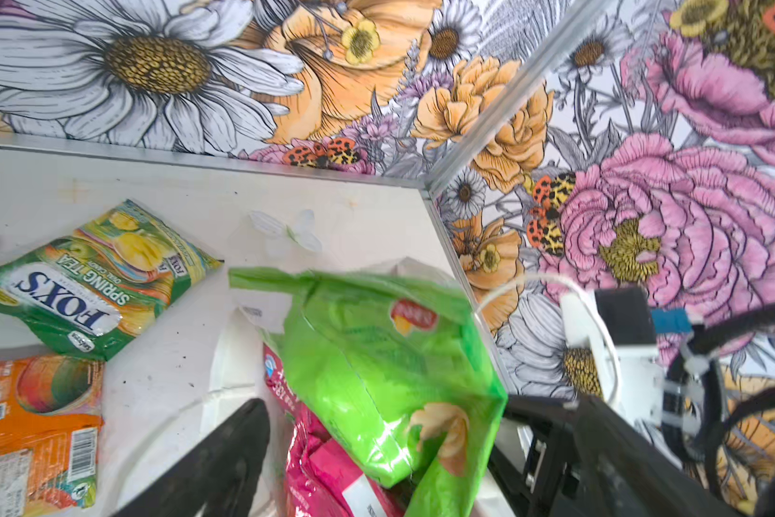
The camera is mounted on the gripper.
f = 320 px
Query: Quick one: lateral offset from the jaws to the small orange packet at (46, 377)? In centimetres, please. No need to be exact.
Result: 34 centimetres to the left.
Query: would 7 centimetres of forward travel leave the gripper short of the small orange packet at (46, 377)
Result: Yes.
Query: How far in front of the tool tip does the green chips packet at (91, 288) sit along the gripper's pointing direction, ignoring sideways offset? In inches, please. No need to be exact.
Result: Approx. 9 inches.
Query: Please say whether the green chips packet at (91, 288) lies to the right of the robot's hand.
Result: No.
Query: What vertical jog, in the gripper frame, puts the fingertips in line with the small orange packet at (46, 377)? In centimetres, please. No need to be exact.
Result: 15 centimetres down.
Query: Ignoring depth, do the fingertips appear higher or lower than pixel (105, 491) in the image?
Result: Higher.
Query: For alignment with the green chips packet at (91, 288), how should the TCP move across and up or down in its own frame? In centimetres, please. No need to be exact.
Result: 35 centimetres to the left, then 11 centimetres down.
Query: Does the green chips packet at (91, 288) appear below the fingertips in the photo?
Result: No.
